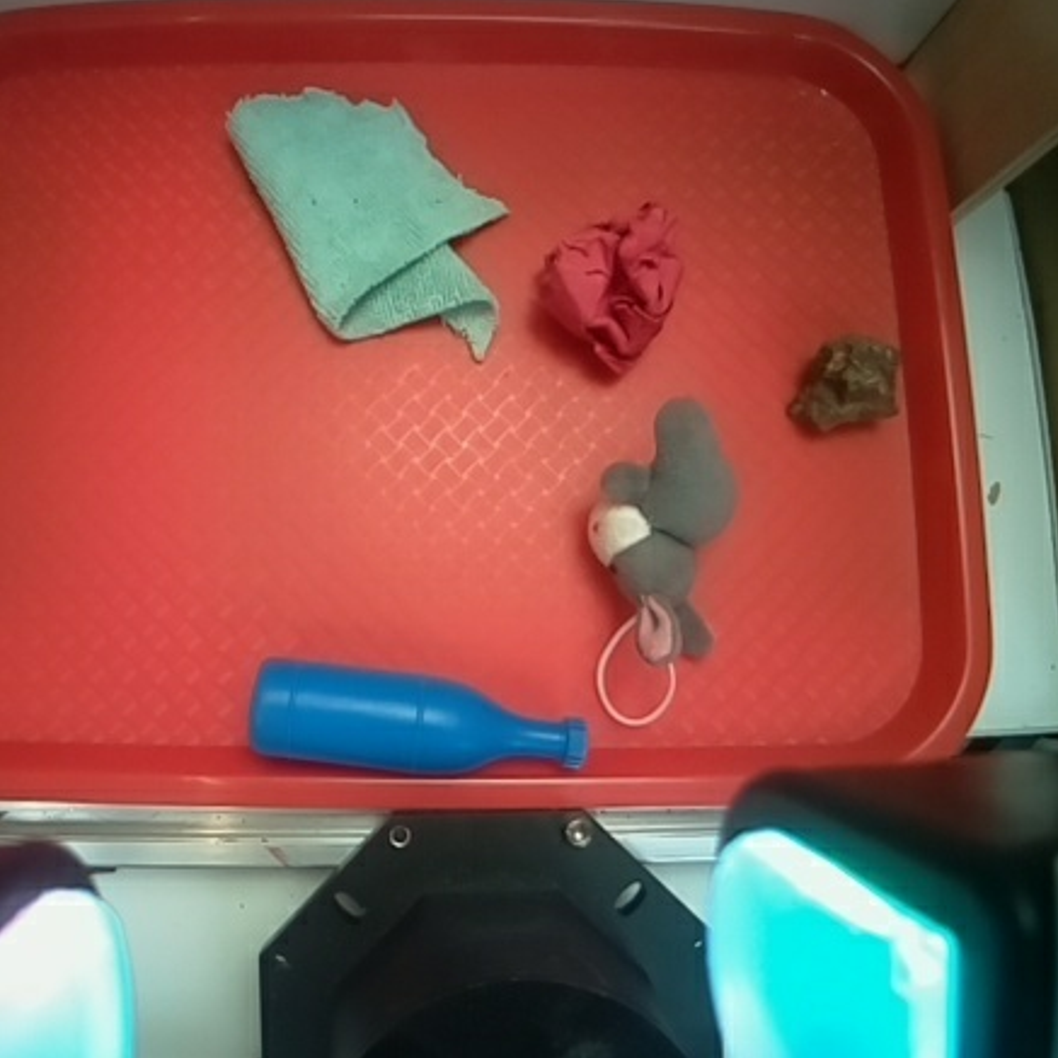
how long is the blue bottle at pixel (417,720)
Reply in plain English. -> close to 11.4 centimetres
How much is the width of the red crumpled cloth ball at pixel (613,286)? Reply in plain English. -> Just about 5.1 centimetres.
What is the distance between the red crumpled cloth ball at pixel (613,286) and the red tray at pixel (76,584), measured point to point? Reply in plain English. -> 22.1 centimetres or so.
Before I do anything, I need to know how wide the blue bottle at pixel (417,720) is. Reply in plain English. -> Just about 3.2 centimetres.
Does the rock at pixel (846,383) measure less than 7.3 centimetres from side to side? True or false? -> True
